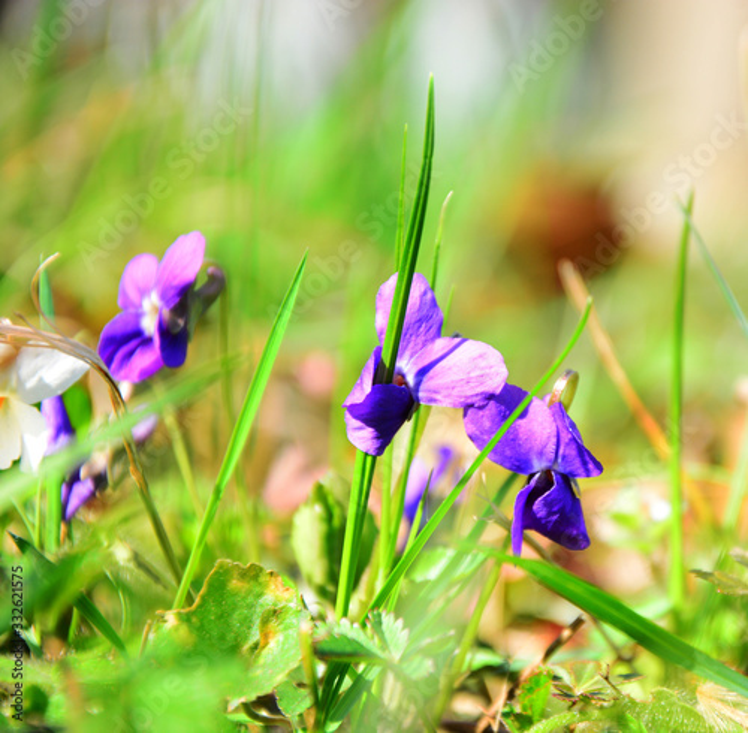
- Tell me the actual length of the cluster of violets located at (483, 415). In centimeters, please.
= 3.7
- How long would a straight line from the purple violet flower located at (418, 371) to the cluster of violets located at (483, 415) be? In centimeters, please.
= 1.0
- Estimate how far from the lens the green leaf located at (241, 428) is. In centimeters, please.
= 16.1
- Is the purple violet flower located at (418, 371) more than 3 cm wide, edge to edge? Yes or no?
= No.
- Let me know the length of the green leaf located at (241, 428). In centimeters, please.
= 4.9
